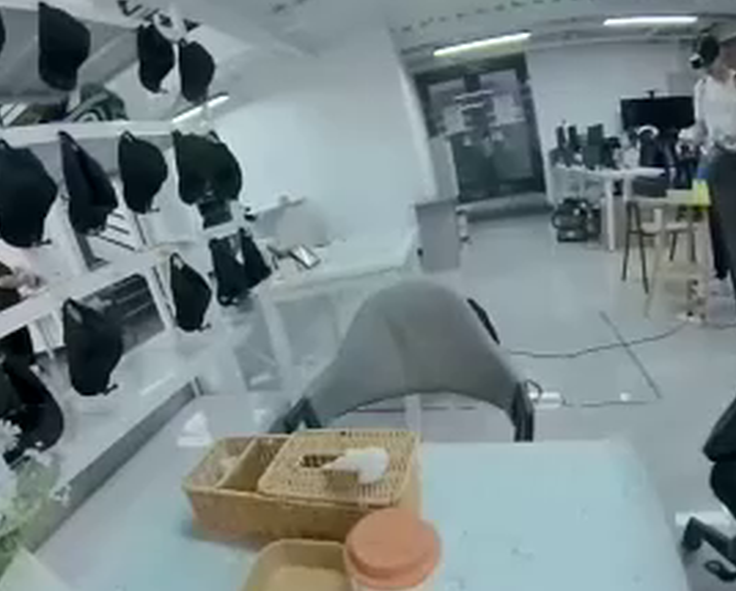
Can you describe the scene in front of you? I'm looking over a pale table with a woven basket, a tan tray and a container with a round lid, and an empty chair on the far side. Dark bags or caps hang from white shelving on the left. Further back is a bright room with desks, electronic equipment, stools and a person standing on the right.
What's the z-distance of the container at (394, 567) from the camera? 29.2 cm
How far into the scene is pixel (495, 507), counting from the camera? 48.8 cm
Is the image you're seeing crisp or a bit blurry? A bit blurry.
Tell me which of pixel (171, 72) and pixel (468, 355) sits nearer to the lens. pixel (468, 355)
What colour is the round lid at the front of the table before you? The round lid is a muted orange.
